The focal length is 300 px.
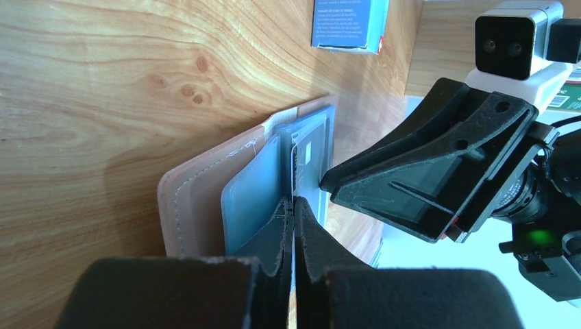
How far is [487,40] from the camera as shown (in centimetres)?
20.1

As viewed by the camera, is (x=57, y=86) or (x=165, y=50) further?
(x=165, y=50)

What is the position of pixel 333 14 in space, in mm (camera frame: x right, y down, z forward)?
(20, -81, 157)

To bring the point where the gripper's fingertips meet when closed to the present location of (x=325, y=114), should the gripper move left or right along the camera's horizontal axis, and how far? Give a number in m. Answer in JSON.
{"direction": "right", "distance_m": 0.019}

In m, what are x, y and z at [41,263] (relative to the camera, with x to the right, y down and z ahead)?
(-0.057, 0.021, 0.065)

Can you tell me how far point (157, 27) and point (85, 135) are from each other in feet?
0.11

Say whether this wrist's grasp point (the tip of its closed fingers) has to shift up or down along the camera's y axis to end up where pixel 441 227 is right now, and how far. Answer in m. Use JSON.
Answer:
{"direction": "down", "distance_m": 0.020}

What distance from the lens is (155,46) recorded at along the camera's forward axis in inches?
3.17

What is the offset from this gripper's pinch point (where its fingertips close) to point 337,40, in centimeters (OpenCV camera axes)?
(2.4, -8.6, 1.0)

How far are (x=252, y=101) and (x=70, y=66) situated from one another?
0.07m

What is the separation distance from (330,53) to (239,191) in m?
0.13

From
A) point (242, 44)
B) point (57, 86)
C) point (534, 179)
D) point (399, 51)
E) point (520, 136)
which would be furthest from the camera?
point (399, 51)

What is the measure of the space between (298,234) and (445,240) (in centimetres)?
76.0

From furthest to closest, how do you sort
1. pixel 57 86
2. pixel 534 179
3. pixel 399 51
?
pixel 399 51, pixel 534 179, pixel 57 86

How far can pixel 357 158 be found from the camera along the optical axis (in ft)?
0.62

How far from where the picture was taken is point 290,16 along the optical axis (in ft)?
0.47

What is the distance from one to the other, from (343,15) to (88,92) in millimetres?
130

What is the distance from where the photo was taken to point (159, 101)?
8.5cm

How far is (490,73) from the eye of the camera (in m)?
0.21

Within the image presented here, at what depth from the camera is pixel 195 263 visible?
1.29 inches

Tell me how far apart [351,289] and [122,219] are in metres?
0.07

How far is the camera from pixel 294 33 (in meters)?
0.15

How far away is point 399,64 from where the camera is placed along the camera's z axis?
1.579 feet

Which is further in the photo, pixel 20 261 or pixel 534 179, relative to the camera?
pixel 534 179

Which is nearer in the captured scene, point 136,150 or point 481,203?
point 136,150

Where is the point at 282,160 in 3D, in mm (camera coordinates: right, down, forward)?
(-6, -4, 139)

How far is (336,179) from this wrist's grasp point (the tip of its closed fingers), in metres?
0.05
